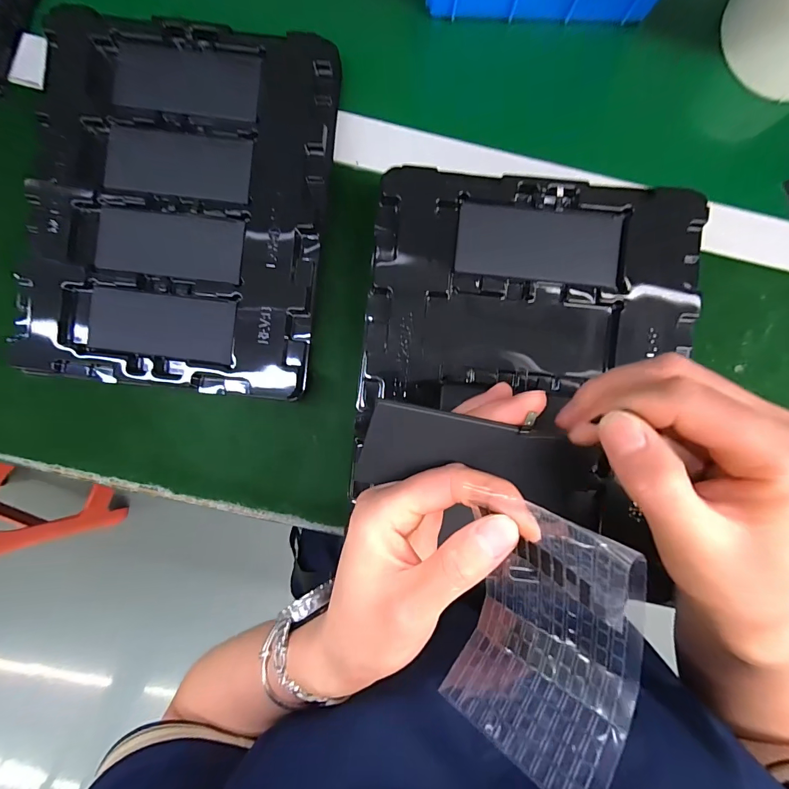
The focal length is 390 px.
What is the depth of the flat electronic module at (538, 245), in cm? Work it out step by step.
Opposite edges: (457, 237), (620, 251)
Actual size ≈ 11.1 cm
Apparent size = √((620 − 457)² + (251 − 237)²) = 164 px
Depth = focal length × actual size ÷ apparent size = 390 × 11.1 ÷ 164 = 26.4 cm
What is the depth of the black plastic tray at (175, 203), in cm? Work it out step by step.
Opposite edges: (195, 22), (155, 383)
Actual size ≈ 28.1 cm
Apparent size = √((195 − 155)² + (383 − 22)²) = 363 px
Depth = focal length × actual size ÷ apparent size = 390 × 28.1 ÷ 363 = 30.2 cm
